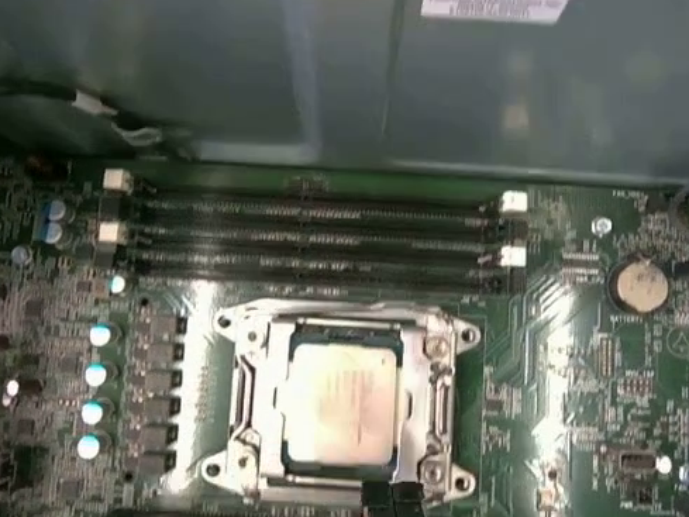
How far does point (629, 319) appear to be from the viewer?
21.5 centimetres

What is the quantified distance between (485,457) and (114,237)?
0.159 m

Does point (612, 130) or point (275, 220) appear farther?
point (275, 220)

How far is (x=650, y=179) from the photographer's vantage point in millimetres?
217

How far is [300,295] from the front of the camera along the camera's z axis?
21.7cm

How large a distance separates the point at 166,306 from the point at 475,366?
121 mm

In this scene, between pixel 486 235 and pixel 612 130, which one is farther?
pixel 486 235

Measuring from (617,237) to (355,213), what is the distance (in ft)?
0.344

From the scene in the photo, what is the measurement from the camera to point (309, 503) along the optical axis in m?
0.203

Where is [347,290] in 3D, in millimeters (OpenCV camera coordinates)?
(1, 13, 216)

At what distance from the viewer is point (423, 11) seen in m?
0.125

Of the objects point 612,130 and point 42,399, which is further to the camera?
point 42,399

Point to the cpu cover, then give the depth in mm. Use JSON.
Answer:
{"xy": [345, 395], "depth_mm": 203}

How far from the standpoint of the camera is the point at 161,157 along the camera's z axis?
226 millimetres

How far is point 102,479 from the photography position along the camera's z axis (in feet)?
0.676

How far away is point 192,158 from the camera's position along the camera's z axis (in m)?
0.228

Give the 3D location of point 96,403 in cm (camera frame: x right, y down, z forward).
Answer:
(-9.1, 5.3, 20.2)

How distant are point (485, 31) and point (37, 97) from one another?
0.452 ft
